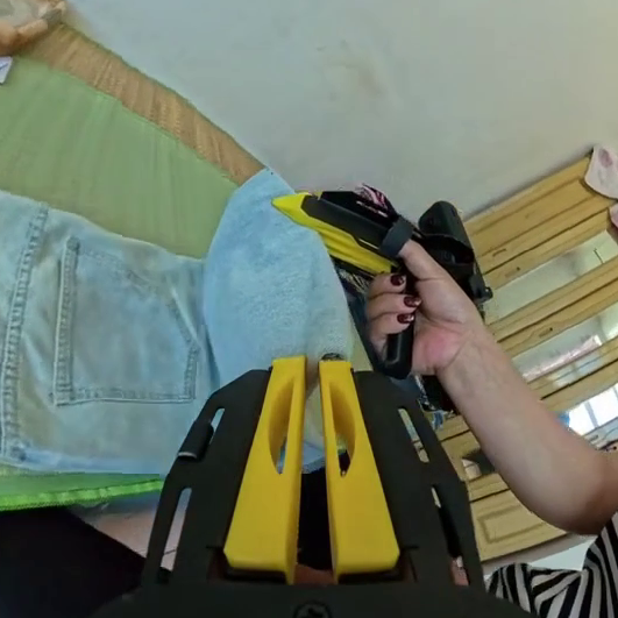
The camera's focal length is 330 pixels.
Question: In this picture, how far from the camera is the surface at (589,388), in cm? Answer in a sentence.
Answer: The estimated depth of the surface at (589,388) from the camera is 163.0 cm.

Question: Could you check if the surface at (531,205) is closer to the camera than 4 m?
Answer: Yes

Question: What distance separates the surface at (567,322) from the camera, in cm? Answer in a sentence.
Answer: The z-distance from the camera to the surface at (567,322) is 176.4 cm.

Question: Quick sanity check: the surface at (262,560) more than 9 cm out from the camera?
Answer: No

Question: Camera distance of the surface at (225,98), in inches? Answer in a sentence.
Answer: Seen from the camera, the surface at (225,98) lies at a depth of 45.1 in.

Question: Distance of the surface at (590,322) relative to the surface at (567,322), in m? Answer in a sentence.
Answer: The surface at (567,322) and the surface at (590,322) sit about 0.187 m from each other.

